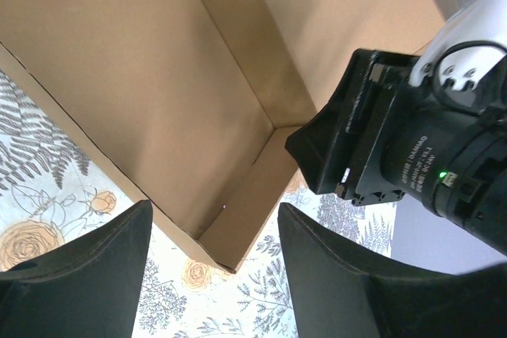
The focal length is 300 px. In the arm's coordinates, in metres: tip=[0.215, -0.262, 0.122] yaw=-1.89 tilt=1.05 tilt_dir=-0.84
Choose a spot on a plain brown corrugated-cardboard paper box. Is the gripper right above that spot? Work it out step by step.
Plain brown corrugated-cardboard paper box: at (177, 84)
Going straight down, the gripper lands at: (120, 193)
Offset right in the image ≈ 0.052 m
Offset up in the image ≈ 0.094 m
Image right, in the arm's axes = (cos(yaw), sin(yaw)) = (cos(-1.89), sin(-1.89)) = (-0.314, -0.949)
Image up, in the arm's axes = (-sin(yaw), cos(yaw)) = (0.949, -0.314)
Move = offset right × image right + offset up × image up = 0.052 × (-0.314, -0.949) + 0.094 × (0.949, -0.314) = (0.073, -0.079) m
Target = tip + move = (0.215, -0.262) + (0.073, -0.079) = (0.288, -0.341) m
Distance to move = √(0.073² + (-0.079)²) = 0.108 m
Lined up (within 0.02 m)? 0.108 ≥ 0.02, so no
